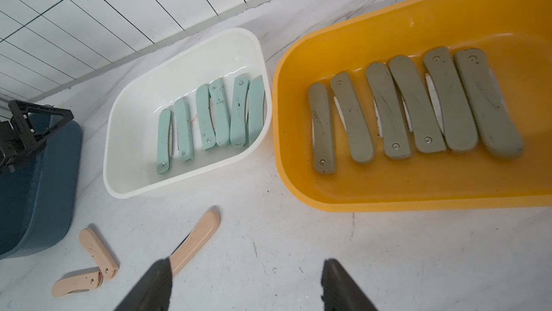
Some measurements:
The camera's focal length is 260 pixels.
Q: If the robot picked up the white tray @ (229,55), would it need to carry it left or right to reach the yellow box @ (539,14)?
A: Right
Q: Is the yellow box @ (539,14) a place that the white tray @ (229,55) reaches by moving closer to the camera or farther from the camera?
A: Closer
Q: As seen in this image, should the gripper go up or down to move toward the yellow box @ (539,14)?
A: Up
